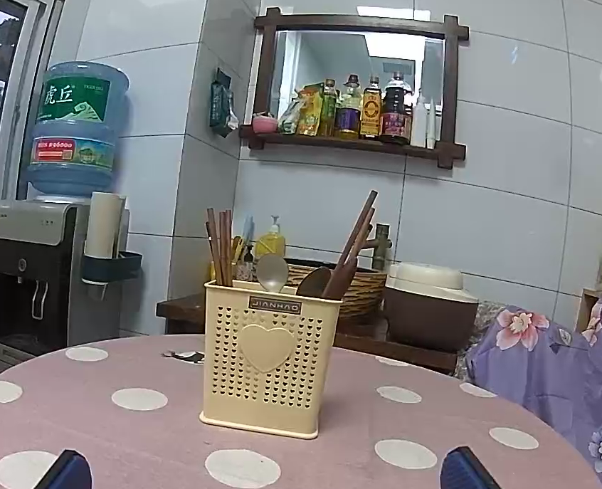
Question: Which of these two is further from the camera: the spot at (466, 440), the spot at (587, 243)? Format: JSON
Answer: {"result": "spot at (587, 243)"}

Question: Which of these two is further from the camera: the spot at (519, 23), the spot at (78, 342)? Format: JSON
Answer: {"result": "spot at (519, 23)"}

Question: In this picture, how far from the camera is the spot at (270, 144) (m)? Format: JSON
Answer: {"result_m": 1.6}

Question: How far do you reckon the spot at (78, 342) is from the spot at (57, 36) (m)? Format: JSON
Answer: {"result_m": 1.0}

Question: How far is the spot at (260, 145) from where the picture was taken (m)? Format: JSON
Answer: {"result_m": 1.6}

